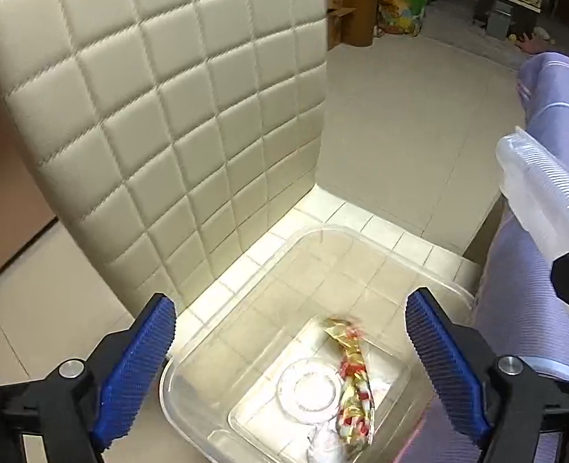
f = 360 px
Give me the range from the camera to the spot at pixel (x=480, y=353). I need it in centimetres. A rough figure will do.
8
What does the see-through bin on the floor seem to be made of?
It seems to be made of clear plastic.
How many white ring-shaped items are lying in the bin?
Just one.
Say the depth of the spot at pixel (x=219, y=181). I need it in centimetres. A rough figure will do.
42
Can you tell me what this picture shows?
A gripper with two blue-padded fingers is held above a clear bin containing a white ring and a shiny red-and-gold item, with a cream quilted surface on one side and purple fabric on the other.
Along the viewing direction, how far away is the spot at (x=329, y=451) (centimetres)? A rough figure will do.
35
